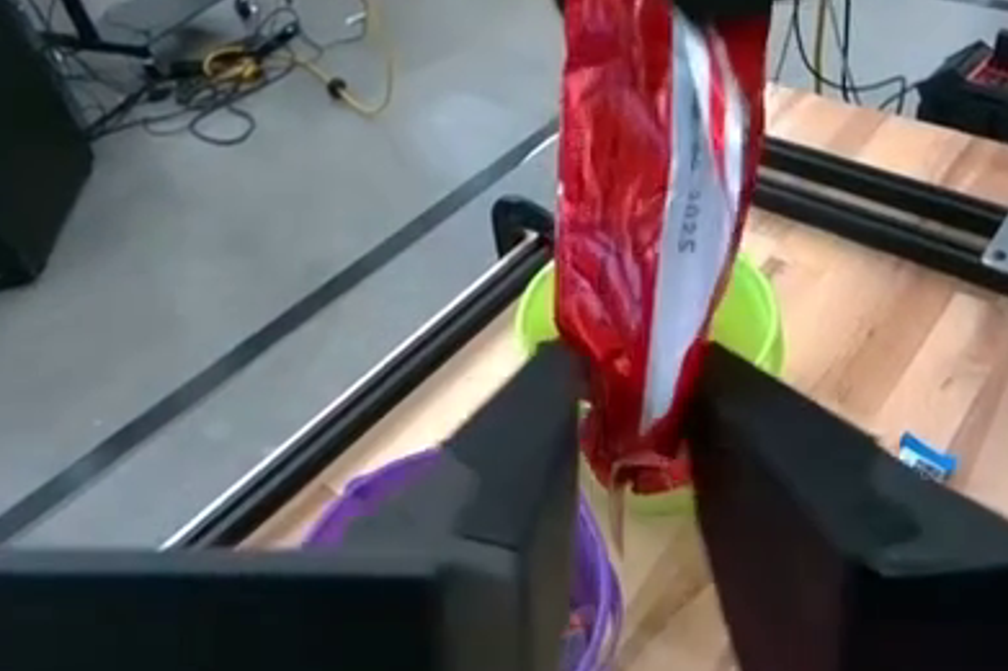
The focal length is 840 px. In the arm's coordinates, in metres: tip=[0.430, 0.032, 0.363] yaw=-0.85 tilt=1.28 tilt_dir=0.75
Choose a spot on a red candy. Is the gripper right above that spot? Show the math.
Red candy: at (640, 174)
Going straight down, the gripper lands at: (633, 375)
Gap right in the image ≈ 0.001 m
Gap up in the image ≈ 0.004 m
Image right, in the arm's axes = (cos(yaw), sin(yaw)) = (cos(-0.85), sin(-0.85)) = (0.660, -0.751)
Image up, in the arm's axes = (-sin(yaw), cos(yaw)) = (0.751, 0.660)
Move = gap right × image right + gap up × image up = 0.001 × (0.660, -0.751) + 0.004 × (0.751, 0.660) = (0.004, 0.002) m
Target = tip + move = (0.430, 0.032) + (0.004, 0.002) = (0.434, 0.034) m
Distance to move = √(0.004² + 0.002²) = 0.004 m
Lined up (within 0.02 m)? 0.004 < 0.02, so yes
